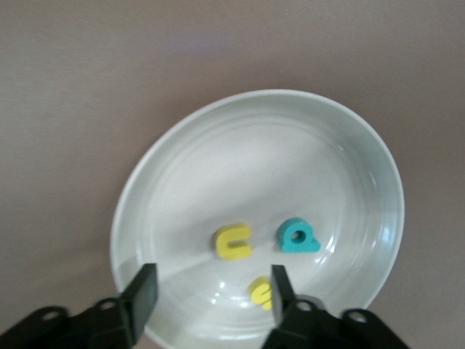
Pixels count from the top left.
Give the horizontal offset in the image from the fingertips to the beige plate at <145, 189>. In millimetres, please. Leave out the unit. Positive means left. +43
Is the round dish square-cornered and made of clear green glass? No, it's round and whitish.
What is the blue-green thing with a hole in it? It looks like a small toy letter, possibly a lowercase "a".
Forward distance along the tool axis, fingertips to the beige plate at <145, 189>? In millimetres, please. Leave out the unit. 15
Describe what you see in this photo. A shiny, pale round plate sits on a plain brownish-grey surface with a few small, colourful letter-like pieces on it. Two are yellow and one is teal. The black fingers of a gripper reach in from the bottom edge, partly covering one of the yellow pieces.
Up-down offset from the TCP line to the beige plate at <145, 189>, per the wrist camera? In millimetres, please. Leave out the unit. Positive means down. -50
